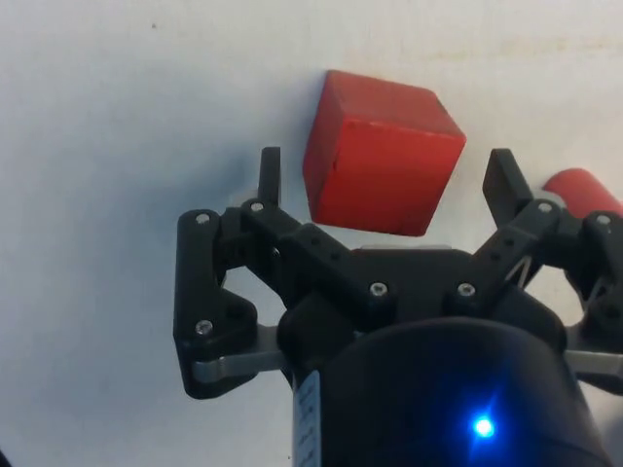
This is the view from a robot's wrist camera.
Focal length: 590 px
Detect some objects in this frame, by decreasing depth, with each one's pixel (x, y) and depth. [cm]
1. red cylinder: [582, 194]; 28.4 cm
2. red cube: [381, 156]; 22.6 cm

